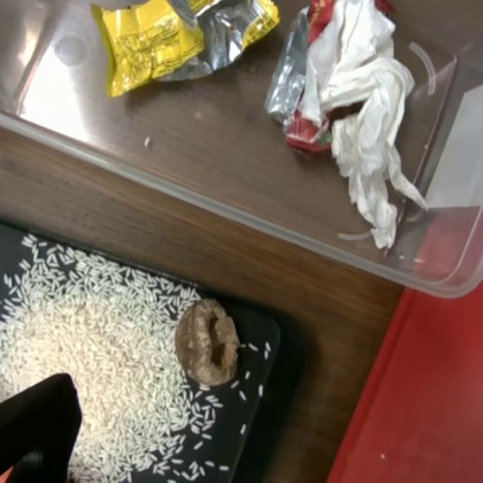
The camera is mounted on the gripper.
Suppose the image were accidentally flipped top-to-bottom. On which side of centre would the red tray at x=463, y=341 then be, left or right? right
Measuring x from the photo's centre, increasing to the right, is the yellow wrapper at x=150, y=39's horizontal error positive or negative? negative
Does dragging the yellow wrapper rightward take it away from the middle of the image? no
